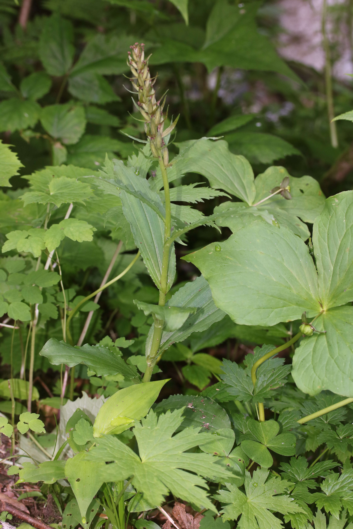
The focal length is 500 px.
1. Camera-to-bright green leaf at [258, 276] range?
39.0 centimetres from the camera.
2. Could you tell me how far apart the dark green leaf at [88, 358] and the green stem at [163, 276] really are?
Looks like 8.9 centimetres.
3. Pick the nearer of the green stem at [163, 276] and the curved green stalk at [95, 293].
The green stem sits closer.
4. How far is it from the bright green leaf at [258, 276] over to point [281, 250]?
The distance is about 3.0 centimetres.
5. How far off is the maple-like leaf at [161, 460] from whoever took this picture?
It's about 34.5 centimetres away.
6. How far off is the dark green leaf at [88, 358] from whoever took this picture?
I'd say 39.6 centimetres.
